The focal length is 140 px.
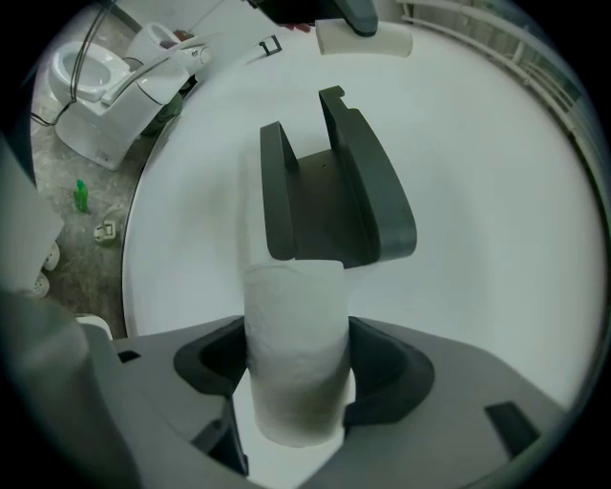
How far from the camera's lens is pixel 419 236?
5.64 inches

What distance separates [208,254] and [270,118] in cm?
32.7

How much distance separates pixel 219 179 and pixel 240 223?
0.453 feet

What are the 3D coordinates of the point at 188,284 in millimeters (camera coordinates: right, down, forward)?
(-243, 81, 248)

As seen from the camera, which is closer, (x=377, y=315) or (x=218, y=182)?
(x=377, y=315)

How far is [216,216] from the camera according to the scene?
0.817 ft

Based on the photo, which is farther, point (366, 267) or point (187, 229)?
point (187, 229)

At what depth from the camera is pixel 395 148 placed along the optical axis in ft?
0.55

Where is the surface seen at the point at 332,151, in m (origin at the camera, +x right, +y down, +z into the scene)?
(0.040, -0.135, 0.182)

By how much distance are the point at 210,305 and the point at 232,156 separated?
309mm

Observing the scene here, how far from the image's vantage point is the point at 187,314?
237mm

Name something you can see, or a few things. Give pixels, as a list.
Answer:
- holder (330, 191)

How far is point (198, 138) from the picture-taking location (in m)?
0.36

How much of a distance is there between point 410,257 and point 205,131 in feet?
2.14

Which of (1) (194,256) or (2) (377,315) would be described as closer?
(2) (377,315)

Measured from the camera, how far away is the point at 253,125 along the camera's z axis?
0.28 meters

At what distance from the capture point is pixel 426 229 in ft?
0.47

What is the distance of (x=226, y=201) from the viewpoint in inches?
9.68
